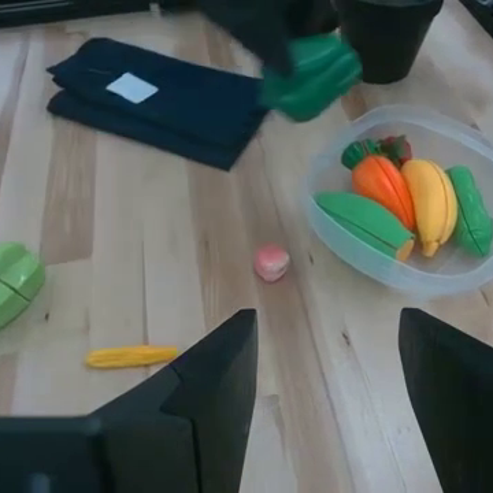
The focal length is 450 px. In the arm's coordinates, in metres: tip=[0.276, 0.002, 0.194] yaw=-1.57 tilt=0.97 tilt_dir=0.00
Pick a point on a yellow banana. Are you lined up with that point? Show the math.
Yellow banana: pixel (430, 186)
Spot straight below the gripper: (303, 470)
Offset right in the image ~ 0.107 m
Offset up in the image ~ 0.206 m
Image right, in the arm's axes = (cos(yaw), sin(yaw)) = (cos(-1.57), sin(-1.57)) = (0.001, -1.000)
Image up, in the arm's axes = (-sin(yaw), cos(yaw)) = (1.000, 0.001)
Move = offset right * image right + offset up * image up = 0.107 * (0.001, -1.000) + 0.206 * (1.000, 0.001) = (0.206, -0.107) m
Target = tip + move = (0.276, 0.002) + (0.206, -0.107) = (0.482, -0.105) m
Length of the move = sqrt(0.206**2 + (-0.107)**2) = 0.232 m
Lined up (within 0.02 m)? 0.232 >= 0.02, so no
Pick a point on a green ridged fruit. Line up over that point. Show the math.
Green ridged fruit: pixel (358, 212)
Spot straight below the gripper: (303, 470)
Offset right in the image ~ 0.043 m
Offset up in the image ~ 0.173 m
Image right, in the arm's axes = (cos(yaw), sin(yaw)) = (cos(-1.57), sin(-1.57)) = (0.001, -1.000)
Image up, in the arm's axes = (-sin(yaw), cos(yaw)) = (1.000, 0.001)
Move = offset right * image right + offset up * image up = 0.043 * (0.001, -1.000) + 0.173 * (1.000, 0.001) = (0.173, -0.043) m
Target = tip + move = (0.276, 0.002) + (0.173, -0.043) = (0.449, -0.041) m
Length of the move = sqrt(0.173**2 + (-0.043)**2) = 0.178 m
Lined up before moving (within 0.02 m)? 0.178 >= 0.02, so no
